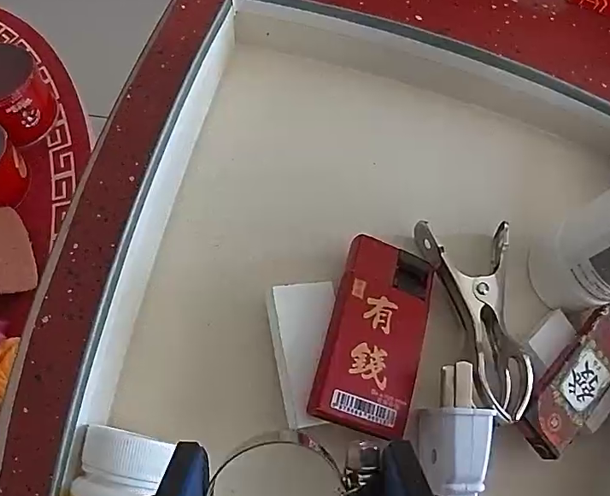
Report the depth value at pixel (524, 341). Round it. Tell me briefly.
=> 19 cm.
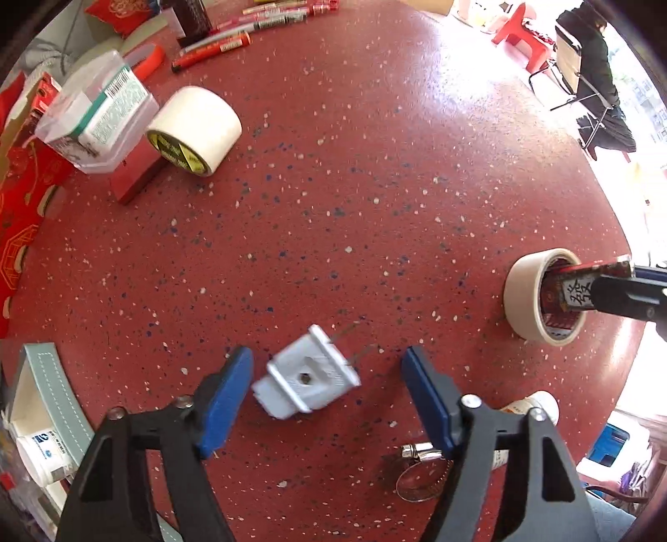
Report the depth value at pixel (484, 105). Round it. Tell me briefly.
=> 14 cm.
